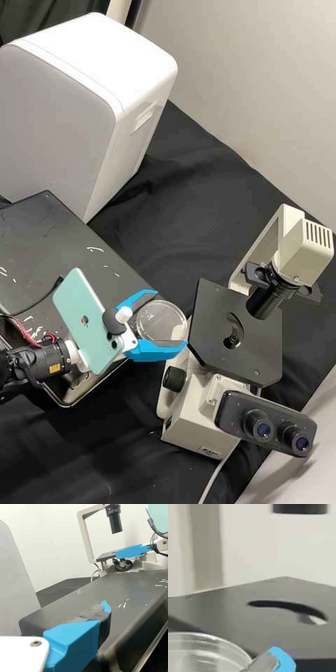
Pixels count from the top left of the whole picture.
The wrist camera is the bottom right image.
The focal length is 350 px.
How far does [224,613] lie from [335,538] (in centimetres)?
26.4

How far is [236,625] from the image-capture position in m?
0.26

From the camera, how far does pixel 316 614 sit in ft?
0.95

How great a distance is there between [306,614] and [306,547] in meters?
0.25

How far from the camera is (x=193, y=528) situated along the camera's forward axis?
370 millimetres

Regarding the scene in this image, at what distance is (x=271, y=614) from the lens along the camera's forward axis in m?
0.28

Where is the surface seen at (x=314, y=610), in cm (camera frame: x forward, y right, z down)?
(29.5, 5.2, 1.9)

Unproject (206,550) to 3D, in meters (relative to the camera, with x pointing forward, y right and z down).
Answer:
(0.380, -0.046, -0.039)

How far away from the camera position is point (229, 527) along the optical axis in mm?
647

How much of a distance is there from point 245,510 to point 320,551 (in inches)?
6.49

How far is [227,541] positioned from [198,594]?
32.4 centimetres

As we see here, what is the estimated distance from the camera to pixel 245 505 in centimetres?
61.1

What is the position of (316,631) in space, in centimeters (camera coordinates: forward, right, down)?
(24.0, 4.4, 3.0)

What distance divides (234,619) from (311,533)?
0.29 metres

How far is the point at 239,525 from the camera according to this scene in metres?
0.63

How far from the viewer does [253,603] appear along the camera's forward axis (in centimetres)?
32.2

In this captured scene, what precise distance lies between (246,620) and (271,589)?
4.02 inches

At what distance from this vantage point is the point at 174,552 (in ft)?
3.51
